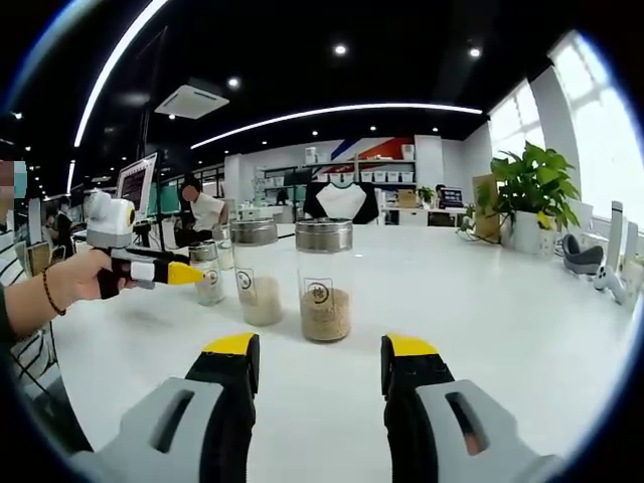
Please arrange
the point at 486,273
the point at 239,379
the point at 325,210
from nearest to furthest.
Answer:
the point at 239,379 → the point at 486,273 → the point at 325,210

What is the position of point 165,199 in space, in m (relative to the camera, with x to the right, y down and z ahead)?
(-1.359, -0.360, 1.477)

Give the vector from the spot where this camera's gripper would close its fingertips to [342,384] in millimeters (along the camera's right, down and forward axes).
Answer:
(7, 61, 14)

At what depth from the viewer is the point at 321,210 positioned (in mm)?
1322

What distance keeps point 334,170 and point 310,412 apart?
544.6 centimetres

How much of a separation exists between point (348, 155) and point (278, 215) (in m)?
2.565

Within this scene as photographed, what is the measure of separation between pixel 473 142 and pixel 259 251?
5392 mm

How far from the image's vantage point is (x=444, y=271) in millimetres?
378

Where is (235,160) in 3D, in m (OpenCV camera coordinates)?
(-2.363, -2.251, 5.318)

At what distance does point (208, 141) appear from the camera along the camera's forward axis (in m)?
4.072

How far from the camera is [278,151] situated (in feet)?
17.693

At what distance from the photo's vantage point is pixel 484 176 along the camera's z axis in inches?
24.26

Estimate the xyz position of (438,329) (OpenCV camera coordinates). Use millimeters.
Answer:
(134, 101, 199)

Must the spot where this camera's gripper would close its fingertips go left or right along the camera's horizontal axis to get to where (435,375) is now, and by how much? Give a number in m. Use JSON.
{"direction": "right", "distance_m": 0.033}

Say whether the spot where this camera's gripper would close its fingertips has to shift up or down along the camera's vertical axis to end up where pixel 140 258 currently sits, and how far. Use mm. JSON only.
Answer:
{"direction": "up", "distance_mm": 34}

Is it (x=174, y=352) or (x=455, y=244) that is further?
(x=455, y=244)

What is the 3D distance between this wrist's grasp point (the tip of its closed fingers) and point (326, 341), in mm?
88

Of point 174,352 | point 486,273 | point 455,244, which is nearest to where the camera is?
point 174,352

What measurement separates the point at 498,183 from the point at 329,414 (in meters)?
0.815

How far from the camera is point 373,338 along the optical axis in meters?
0.201

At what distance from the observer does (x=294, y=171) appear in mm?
4049

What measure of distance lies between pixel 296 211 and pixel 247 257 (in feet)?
13.715

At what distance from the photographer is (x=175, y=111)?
226.2cm

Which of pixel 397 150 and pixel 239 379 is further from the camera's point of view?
pixel 397 150

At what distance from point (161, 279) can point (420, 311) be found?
0.329m

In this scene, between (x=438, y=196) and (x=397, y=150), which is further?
(x=397, y=150)

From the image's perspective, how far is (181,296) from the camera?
29.1cm
